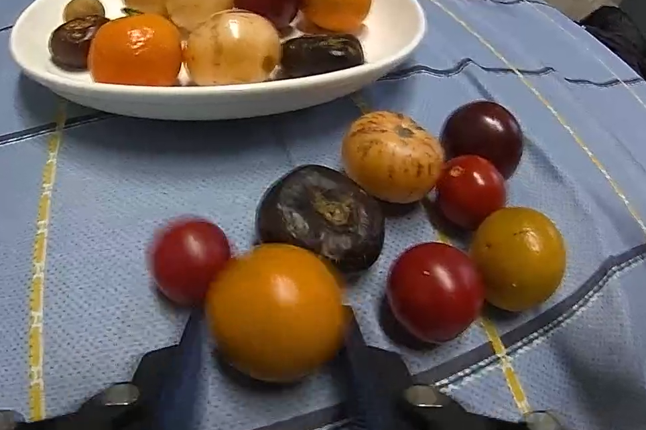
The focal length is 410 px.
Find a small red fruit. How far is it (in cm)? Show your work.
Pixel: (191, 260)
Endpoints: (161, 294), (209, 220)
Apparent size = sqrt((209 - 161)**2 + (294 - 220)**2) = 88 px
Actual size ~ 2.8 cm
Depth = focal length * actual size / apparent size = 410 * 2.8 / 88 = 13.0 cm
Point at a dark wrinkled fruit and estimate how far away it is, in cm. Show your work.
Pixel: (320, 216)
Endpoints: (264, 194), (384, 238)
Apparent size = sqrt((384 - 264)**2 + (238 - 194)**2) = 128 px
Actual size ~ 4.3 cm
Depth = focal length * actual size / apparent size = 410 * 4.3 / 128 = 13.8 cm
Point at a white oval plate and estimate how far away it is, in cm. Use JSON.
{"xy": [389, 36], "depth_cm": 23.0}
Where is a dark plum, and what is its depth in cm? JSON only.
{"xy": [481, 139], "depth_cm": 15.9}
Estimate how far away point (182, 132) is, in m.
0.19
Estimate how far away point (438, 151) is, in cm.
15.0
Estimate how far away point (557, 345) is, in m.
0.13
